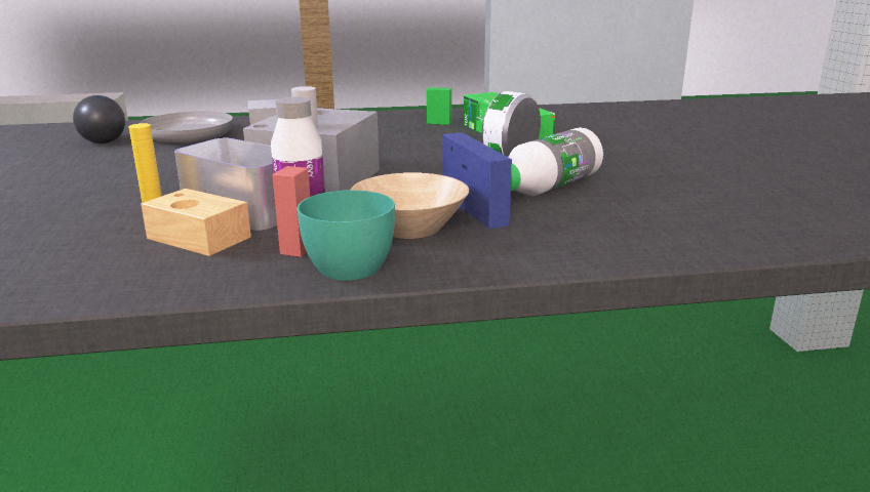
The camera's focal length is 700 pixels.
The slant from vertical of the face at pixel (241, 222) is 0°.
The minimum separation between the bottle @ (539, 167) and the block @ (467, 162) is 12 mm.
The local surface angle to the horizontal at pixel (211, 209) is 1°.
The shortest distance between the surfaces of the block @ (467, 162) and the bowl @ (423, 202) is 12 mm.
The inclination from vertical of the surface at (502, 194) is 0°.
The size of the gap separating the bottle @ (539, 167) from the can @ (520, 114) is 42 mm.
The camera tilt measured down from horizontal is 23°.
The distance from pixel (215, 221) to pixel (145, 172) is 130 mm.
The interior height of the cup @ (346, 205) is 47 mm.
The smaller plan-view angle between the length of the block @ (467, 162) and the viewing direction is 22°.
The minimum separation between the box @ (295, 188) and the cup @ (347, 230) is 10 mm.
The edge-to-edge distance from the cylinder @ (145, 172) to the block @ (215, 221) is 42 mm.
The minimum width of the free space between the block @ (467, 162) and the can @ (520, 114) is 84 mm.
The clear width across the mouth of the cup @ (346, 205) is 74 mm.
